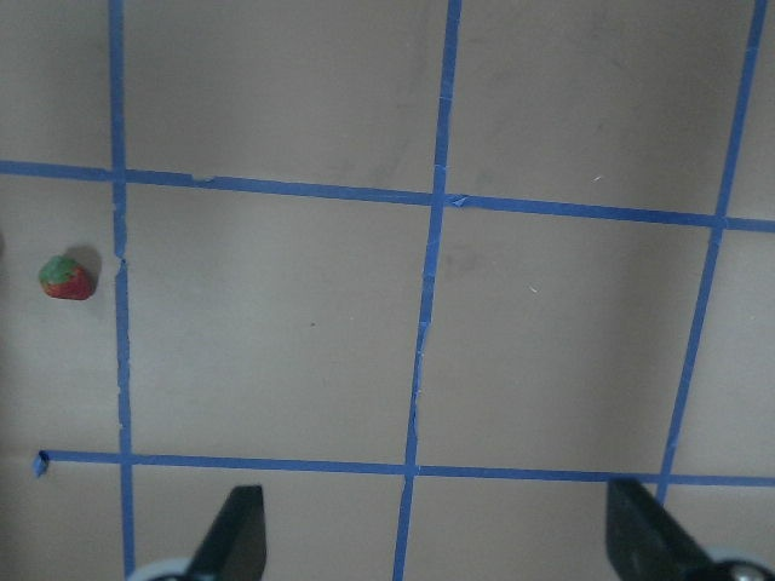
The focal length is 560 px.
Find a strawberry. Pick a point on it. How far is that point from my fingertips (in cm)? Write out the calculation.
Where the fingertips would meet: at (432, 494), depth ≈ 16.0 cm
Strawberry: at (63, 277), depth ≈ 40.7 cm
Ahead = object depth − fingertip depth = 40.7 − 16.0 = 24.7 cm
Right of the fingertips ≈ -24.9 cm
Down from the fingertips ≈ -6.8 cm
Distance = √(ahead² + right² + down²) = √(24.7² + (-24.9)² + (-6.8)²) = 35.7 cm
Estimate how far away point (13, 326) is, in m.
0.441
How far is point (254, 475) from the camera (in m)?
0.485
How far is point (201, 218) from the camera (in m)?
0.432
